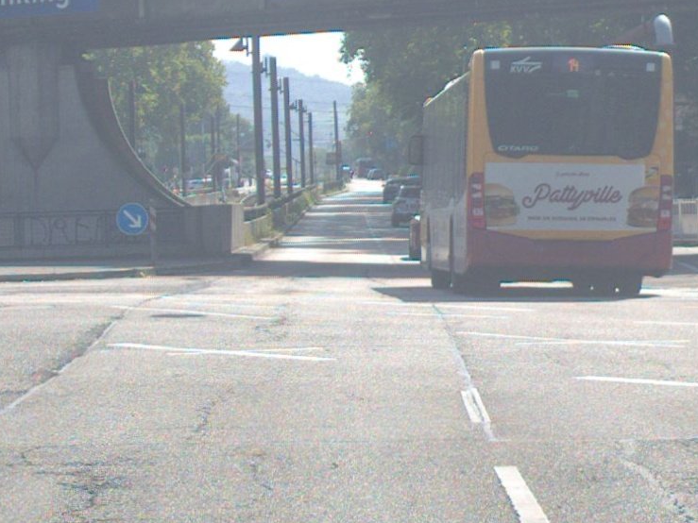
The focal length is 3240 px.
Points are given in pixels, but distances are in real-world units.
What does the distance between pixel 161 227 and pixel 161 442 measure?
42.4 metres

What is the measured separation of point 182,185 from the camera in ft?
248

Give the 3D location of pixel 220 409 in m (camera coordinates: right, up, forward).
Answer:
(-0.84, -0.96, 21.24)

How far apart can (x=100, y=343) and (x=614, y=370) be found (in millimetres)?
5536

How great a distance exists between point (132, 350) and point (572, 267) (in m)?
12.8

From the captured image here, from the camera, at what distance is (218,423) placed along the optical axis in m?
20.2

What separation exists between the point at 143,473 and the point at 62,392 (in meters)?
5.94

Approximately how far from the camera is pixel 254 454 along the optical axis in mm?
18054

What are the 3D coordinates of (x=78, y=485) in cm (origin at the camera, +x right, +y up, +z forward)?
(-137, -113, 1647)

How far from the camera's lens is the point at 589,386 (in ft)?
75.5

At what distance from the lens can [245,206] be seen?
68668 millimetres

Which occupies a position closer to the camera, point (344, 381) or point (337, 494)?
point (337, 494)

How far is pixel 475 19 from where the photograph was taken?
7407 cm

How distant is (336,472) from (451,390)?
5994 millimetres

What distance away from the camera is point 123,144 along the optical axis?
7114cm

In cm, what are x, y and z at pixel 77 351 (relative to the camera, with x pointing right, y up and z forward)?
(-227, -75, 2709)

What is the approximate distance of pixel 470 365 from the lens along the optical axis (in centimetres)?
2517

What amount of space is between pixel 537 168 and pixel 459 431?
19526 mm

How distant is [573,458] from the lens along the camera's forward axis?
697 inches
